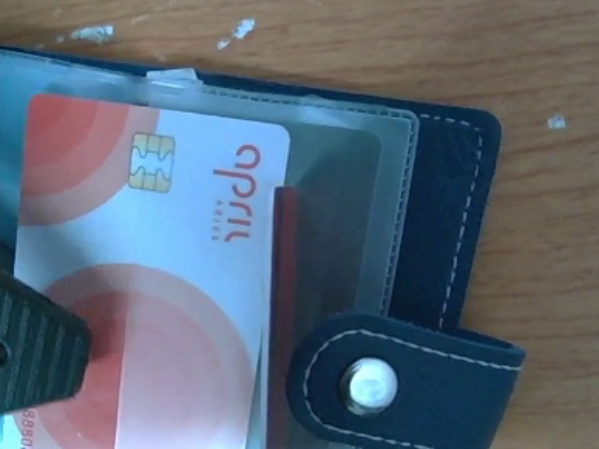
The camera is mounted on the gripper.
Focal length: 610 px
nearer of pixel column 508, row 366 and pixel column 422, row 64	Pixel column 508, row 366.
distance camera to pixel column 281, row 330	0.117 metres.
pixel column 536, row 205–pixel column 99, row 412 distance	0.097 metres.
